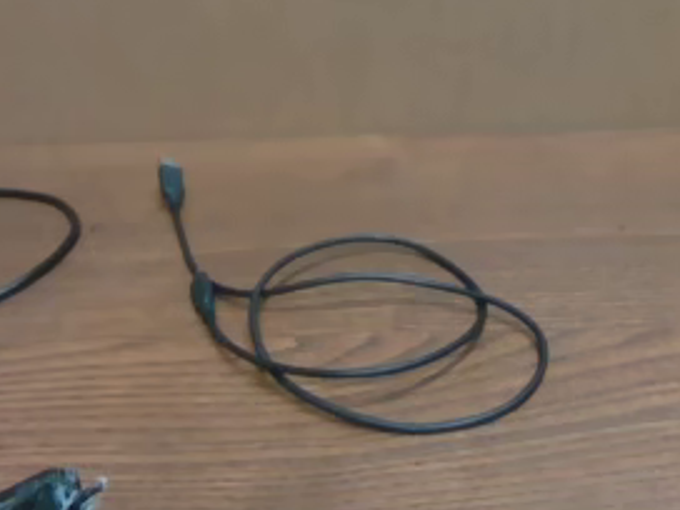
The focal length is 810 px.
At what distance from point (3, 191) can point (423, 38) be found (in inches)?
11.98

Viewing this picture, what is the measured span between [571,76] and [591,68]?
0.016m

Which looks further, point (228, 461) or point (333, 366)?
point (333, 366)

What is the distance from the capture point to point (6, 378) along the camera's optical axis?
0.415 m

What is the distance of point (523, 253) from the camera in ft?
1.500

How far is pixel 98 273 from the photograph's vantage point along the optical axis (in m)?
0.490

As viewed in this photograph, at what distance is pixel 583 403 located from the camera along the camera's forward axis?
346 mm

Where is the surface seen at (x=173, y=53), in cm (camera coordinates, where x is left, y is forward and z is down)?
(11.7, 62.0, -14.7)

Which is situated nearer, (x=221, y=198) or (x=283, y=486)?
(x=283, y=486)

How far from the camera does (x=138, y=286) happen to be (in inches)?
18.67

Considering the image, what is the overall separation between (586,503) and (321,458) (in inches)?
4.28

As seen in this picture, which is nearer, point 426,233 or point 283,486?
point 283,486

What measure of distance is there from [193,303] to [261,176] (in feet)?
0.501

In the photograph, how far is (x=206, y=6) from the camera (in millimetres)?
599

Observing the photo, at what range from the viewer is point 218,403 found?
380 mm

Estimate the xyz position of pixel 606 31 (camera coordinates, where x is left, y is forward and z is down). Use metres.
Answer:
(-0.192, 0.562, -0.163)

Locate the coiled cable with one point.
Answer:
[371,323]

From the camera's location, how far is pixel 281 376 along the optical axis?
38.8cm
